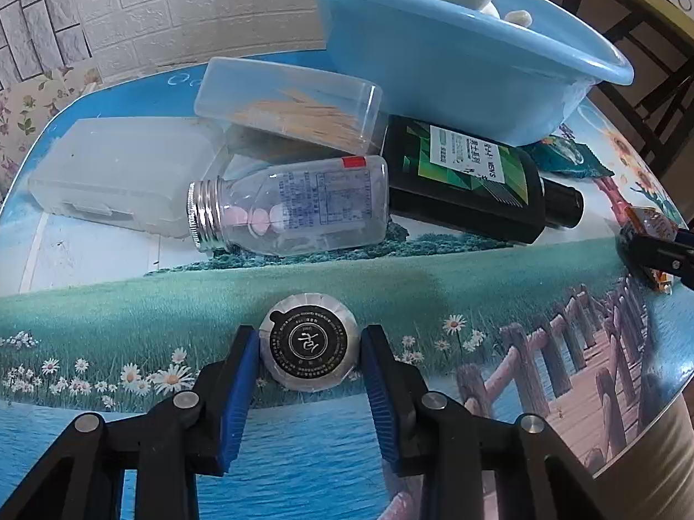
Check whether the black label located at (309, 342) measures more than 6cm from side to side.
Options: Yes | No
No
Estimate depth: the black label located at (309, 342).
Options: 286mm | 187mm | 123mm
123mm
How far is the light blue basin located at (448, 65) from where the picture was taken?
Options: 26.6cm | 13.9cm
13.9cm
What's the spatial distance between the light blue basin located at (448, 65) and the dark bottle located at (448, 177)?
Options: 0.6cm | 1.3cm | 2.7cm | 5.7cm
5.7cm
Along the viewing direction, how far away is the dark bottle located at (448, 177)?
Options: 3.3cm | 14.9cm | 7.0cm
14.9cm
